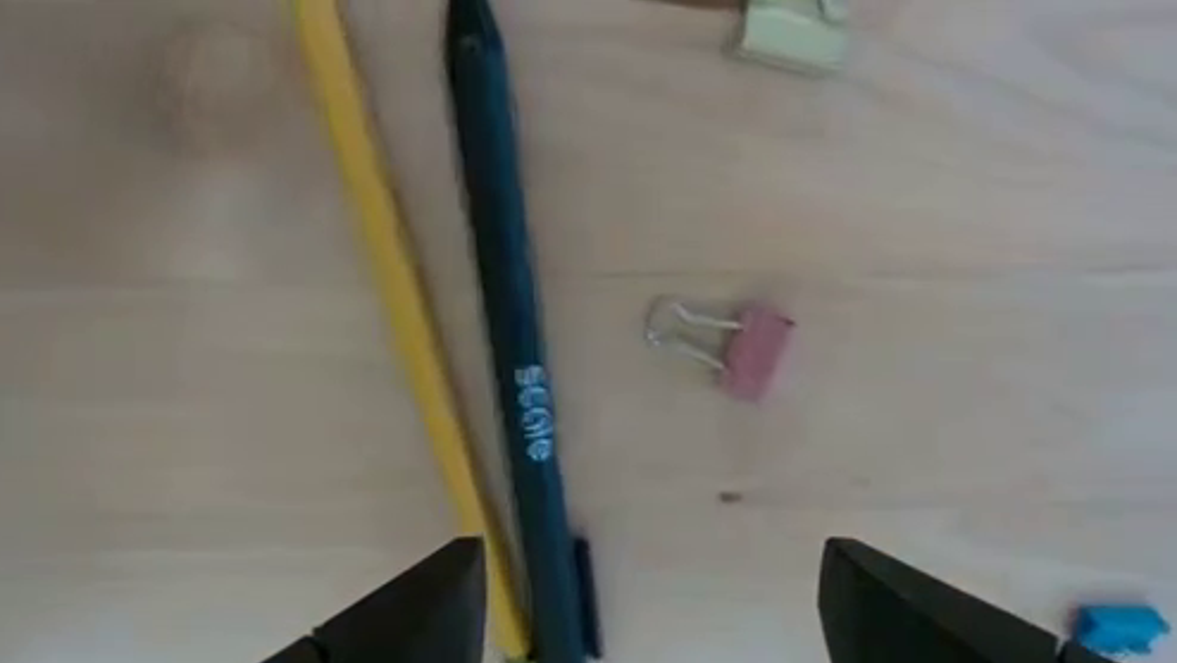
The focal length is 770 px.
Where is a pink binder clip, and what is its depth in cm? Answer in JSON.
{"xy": [756, 330], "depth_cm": 14.6}
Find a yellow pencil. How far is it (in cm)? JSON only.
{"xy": [370, 187], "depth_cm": 13.2}
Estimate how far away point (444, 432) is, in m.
0.15
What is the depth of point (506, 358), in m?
0.14
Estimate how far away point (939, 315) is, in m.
0.14
